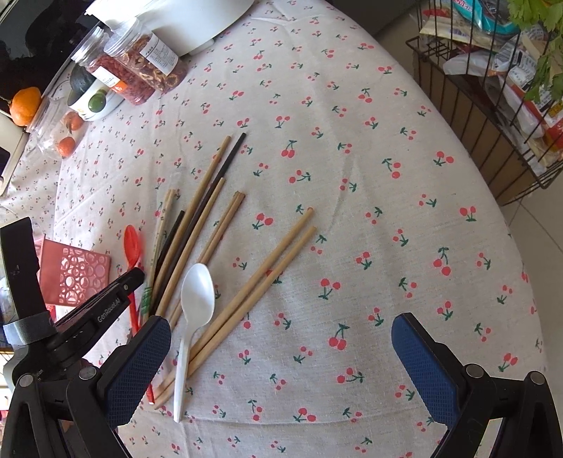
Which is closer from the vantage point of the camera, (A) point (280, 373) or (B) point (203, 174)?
(A) point (280, 373)

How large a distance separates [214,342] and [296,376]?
74 mm

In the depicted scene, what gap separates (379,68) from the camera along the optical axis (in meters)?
0.205

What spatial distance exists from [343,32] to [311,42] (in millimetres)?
41

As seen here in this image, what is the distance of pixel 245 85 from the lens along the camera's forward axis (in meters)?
0.259

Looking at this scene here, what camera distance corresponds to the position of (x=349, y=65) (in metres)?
0.217

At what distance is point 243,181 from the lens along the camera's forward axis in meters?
0.230

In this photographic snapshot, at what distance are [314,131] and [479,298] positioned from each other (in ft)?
0.616

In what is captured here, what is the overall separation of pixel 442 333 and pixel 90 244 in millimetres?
422

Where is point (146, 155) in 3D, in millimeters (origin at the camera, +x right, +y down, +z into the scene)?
(-175, -105, 293)

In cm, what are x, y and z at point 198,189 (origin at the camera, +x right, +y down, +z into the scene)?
(-8.1, -4.6, 24.1)

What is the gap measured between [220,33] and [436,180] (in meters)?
0.369

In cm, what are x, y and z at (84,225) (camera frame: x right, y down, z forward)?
(-30.6, -1.9, 32.0)

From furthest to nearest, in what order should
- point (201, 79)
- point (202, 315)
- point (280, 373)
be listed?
point (201, 79) → point (202, 315) → point (280, 373)

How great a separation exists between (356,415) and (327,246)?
0.415ft

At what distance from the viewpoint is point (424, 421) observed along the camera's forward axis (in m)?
0.129

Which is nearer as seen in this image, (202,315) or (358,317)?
(358,317)

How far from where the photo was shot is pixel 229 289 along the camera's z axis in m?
0.212

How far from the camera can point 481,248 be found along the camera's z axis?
0.145 m

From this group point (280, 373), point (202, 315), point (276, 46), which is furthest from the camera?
point (276, 46)

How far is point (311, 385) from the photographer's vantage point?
16.8 centimetres

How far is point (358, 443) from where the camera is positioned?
0.464 ft
